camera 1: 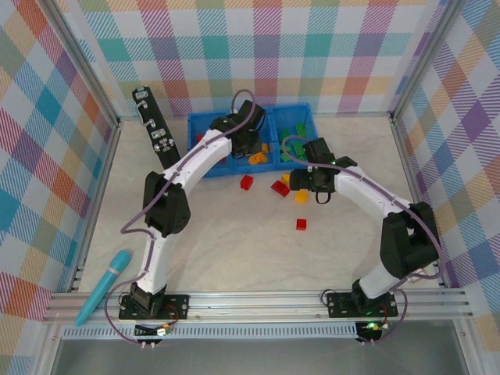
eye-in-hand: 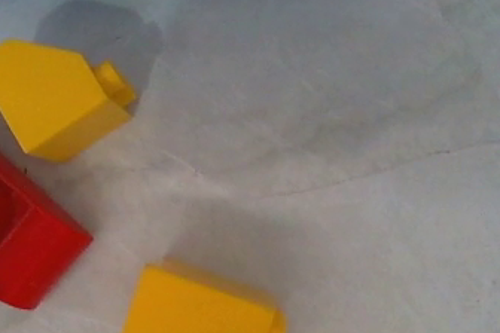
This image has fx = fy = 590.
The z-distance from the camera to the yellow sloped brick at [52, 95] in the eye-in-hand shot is 16.5 centimeters.
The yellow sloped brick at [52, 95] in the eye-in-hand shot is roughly 2.9 centimeters across.
